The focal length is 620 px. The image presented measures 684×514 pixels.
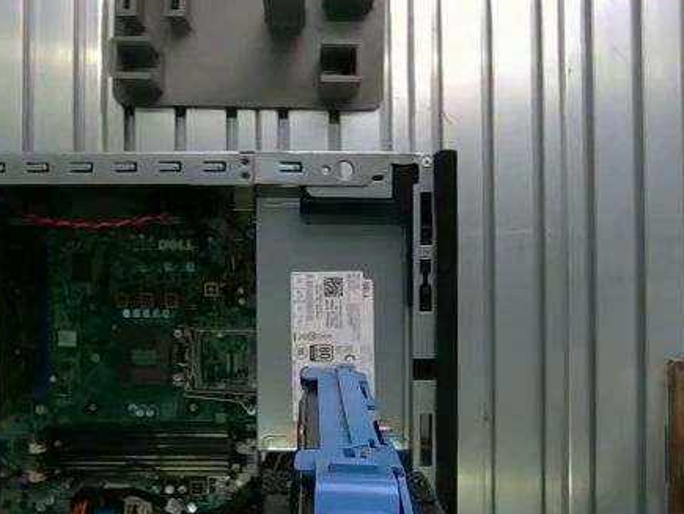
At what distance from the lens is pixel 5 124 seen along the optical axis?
0.461 m

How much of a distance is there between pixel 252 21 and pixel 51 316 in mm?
270

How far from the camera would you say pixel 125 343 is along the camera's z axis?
17.84 inches

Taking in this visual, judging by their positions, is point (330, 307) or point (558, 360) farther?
point (558, 360)

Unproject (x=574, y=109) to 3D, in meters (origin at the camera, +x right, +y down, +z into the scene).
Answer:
(0.181, -0.116, 0.491)

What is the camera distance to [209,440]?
1.494 ft

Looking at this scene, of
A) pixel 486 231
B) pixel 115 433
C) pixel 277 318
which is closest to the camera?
pixel 277 318

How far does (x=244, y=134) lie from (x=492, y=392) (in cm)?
27.7

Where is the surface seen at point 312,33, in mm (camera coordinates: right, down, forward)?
(-23, -171, 473)

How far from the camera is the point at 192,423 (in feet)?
1.499

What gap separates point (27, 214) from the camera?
411 millimetres

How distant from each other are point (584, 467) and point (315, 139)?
1.084 feet

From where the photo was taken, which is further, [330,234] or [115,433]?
[115,433]

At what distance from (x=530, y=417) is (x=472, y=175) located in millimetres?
193

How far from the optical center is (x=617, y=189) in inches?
19.42

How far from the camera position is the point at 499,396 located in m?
0.490

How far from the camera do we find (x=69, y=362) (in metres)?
0.452

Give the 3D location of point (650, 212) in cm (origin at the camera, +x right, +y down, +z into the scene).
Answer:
(24.1, -3.5, 49.5)

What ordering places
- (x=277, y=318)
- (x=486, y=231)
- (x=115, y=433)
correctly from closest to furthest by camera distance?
(x=277, y=318)
(x=115, y=433)
(x=486, y=231)

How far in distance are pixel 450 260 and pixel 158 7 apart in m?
0.311

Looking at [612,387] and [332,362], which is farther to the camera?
[612,387]

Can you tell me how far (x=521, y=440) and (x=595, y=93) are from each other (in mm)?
277

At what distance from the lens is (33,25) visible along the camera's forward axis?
46.3 cm
